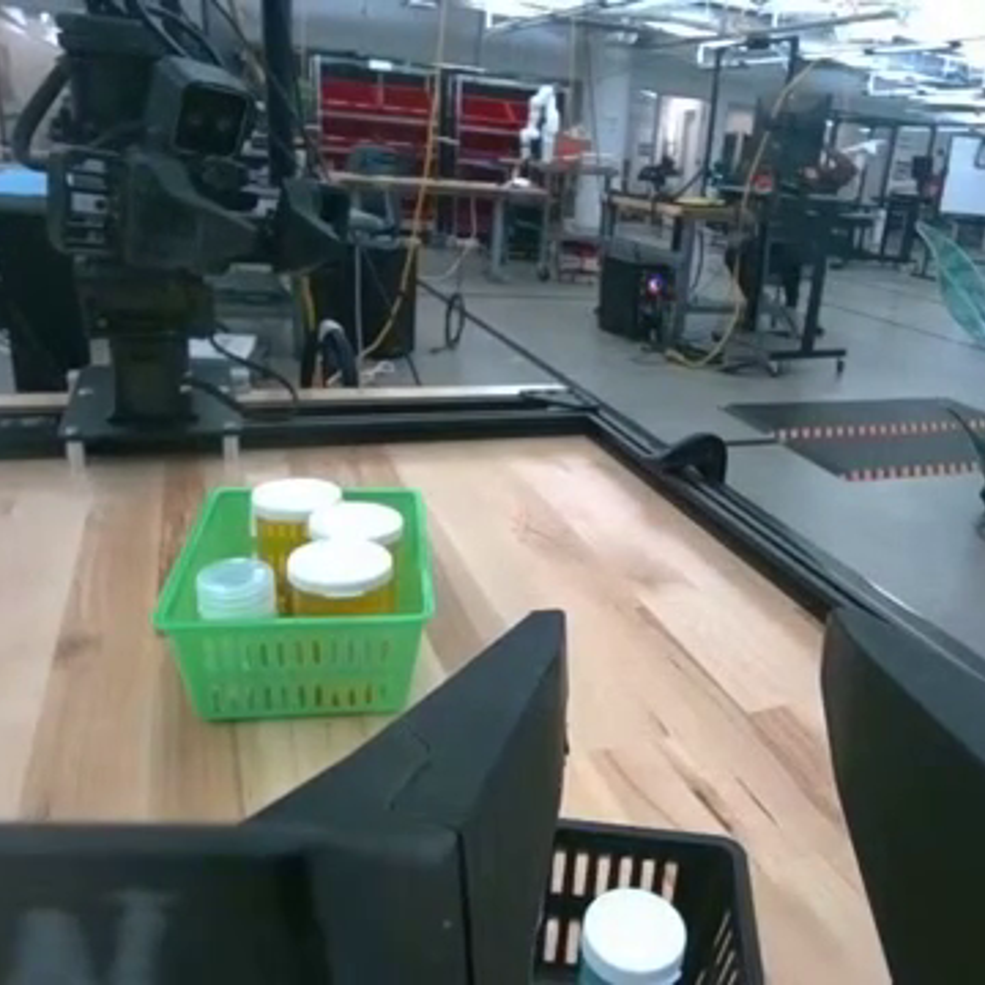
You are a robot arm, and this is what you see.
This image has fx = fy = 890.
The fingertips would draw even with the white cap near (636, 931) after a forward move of 8.4 centimetres.
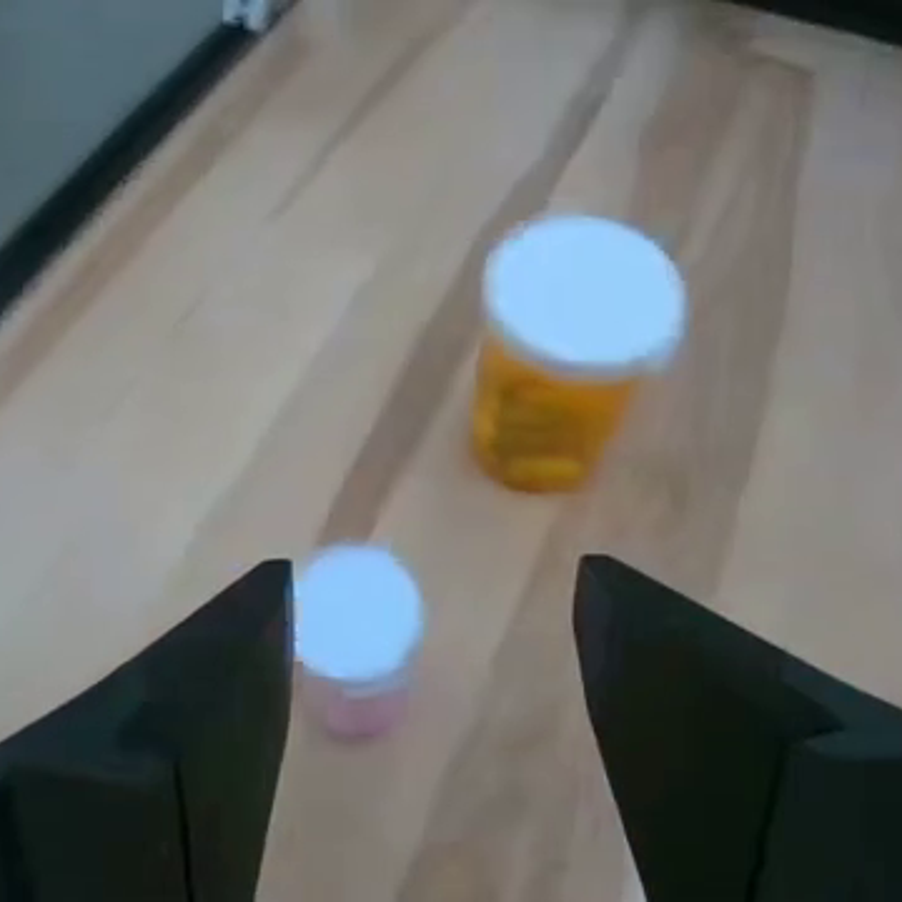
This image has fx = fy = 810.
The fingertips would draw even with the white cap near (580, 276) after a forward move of 8.5 centimetres.
